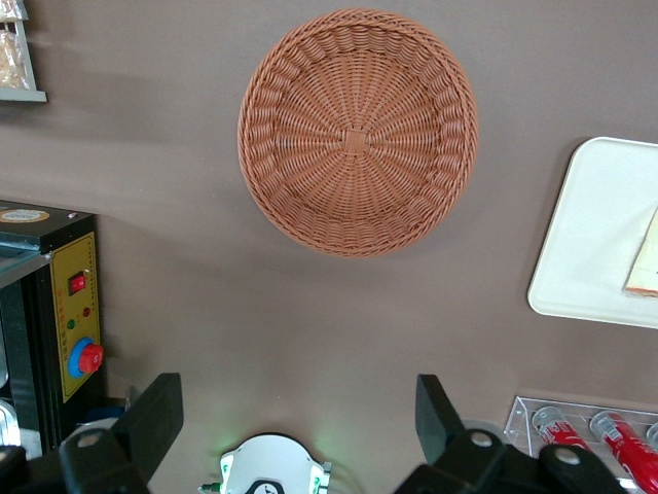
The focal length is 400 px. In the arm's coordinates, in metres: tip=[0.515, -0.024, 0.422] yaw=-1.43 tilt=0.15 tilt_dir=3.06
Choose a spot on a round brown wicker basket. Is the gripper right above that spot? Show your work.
Round brown wicker basket: pixel (357, 133)
Spot straight below the gripper: (330, 199)
Gap right in the image ~ 0.037 m
Gap up in the image ~ 0.089 m
Image right, in the arm's axes = (cos(yaw), sin(yaw)) = (cos(-1.43), sin(-1.43)) = (0.140, -0.990)
Image up, in the arm's axes = (-sin(yaw), cos(yaw)) = (0.990, 0.140)
Move = gap right * image right + gap up * image up = 0.037 * (0.140, -0.990) + 0.089 * (0.990, 0.140) = (0.093, -0.024) m
Goal = tip + move = (0.515, -0.024) + (0.093, -0.024) = (0.608, -0.048) m
Length of the move = sqrt(0.093**2 + (-0.024)**2) = 0.096 m
Lined up (within 0.02 m)? 0.096 >= 0.02, so no
